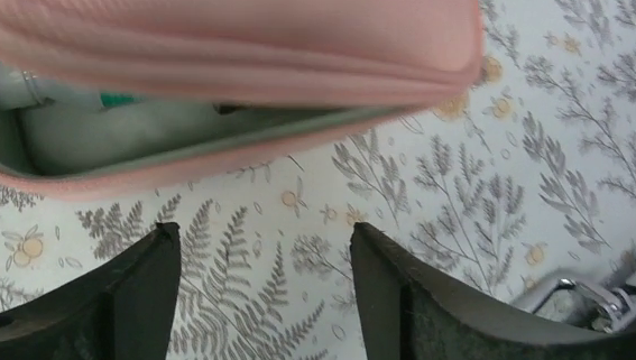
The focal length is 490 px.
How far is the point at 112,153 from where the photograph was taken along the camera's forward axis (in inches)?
9.56

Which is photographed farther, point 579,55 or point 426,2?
point 579,55

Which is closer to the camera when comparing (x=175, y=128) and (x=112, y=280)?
(x=112, y=280)

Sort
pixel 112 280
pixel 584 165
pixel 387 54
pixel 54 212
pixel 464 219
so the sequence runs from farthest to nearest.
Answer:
pixel 584 165
pixel 464 219
pixel 54 212
pixel 387 54
pixel 112 280

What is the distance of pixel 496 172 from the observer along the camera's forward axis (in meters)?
0.329

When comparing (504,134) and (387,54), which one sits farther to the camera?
(504,134)

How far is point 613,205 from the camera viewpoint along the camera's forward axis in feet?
1.175

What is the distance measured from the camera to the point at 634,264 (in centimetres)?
36.1

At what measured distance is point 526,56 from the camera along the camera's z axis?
342mm

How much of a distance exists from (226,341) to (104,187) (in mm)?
107

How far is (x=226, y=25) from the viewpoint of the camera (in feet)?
0.291

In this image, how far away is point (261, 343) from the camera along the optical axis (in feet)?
0.890

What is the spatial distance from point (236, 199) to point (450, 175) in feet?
0.453

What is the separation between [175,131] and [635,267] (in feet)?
1.074

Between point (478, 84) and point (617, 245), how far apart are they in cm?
15.1

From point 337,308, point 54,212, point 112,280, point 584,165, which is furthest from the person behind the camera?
point 584,165

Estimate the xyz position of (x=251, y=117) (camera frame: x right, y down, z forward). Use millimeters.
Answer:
(-37, -35, 266)

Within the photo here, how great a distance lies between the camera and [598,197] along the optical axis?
0.355 m

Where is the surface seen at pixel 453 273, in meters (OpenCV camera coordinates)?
(0.084, 0.058, 0.314)

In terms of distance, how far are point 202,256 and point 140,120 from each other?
0.081 m

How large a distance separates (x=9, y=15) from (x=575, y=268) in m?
0.364

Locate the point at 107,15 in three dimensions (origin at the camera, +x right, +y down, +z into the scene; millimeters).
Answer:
(-33, -26, 73)

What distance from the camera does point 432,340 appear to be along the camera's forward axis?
0.080m
